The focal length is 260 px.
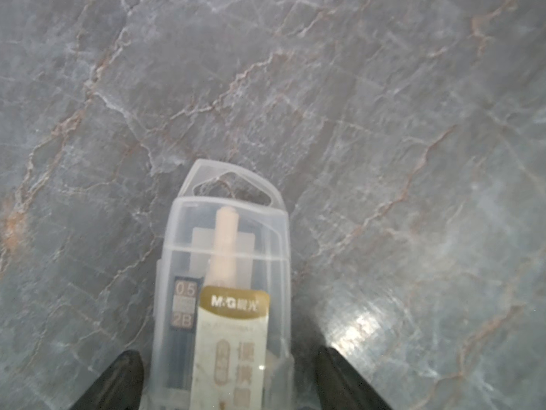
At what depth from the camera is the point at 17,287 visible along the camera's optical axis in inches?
3.41

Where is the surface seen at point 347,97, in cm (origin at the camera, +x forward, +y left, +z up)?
(10.6, -2.7, 3.8)

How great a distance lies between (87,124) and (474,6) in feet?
0.504

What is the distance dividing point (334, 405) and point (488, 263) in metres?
0.073

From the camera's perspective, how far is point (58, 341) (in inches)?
3.45

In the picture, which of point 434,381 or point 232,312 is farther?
point 434,381

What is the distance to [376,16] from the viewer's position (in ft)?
0.358

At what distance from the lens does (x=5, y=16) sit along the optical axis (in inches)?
3.62

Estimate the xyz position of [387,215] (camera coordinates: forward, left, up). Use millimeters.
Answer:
(105, -41, -4)

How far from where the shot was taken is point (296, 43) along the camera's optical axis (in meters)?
0.105

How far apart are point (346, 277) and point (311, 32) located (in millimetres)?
88

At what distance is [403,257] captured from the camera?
0.105 metres

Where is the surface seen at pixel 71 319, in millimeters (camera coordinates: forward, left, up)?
(89, 79, -42)

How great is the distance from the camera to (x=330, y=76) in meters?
0.106

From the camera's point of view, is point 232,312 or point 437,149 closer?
point 232,312

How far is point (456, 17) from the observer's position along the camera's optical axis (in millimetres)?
113

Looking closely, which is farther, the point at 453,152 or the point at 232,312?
the point at 453,152

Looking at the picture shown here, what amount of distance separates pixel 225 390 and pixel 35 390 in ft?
0.263

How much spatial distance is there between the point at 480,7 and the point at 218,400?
0.525 feet

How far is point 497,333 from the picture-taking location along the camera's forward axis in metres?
0.107

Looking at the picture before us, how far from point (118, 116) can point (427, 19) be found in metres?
0.123
